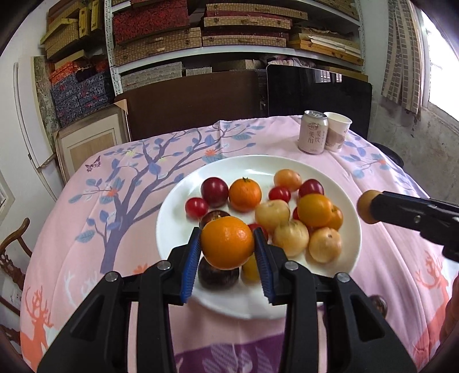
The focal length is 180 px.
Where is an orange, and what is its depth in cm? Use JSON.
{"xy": [227, 238], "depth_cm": 10.1}
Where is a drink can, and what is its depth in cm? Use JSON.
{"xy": [314, 124], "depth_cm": 32.4}
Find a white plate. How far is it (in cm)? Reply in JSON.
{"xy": [241, 302], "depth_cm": 14.1}
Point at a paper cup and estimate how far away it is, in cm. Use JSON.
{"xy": [340, 123], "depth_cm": 31.7}
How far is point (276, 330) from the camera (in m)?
0.126
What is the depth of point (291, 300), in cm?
6.1
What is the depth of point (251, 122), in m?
0.507
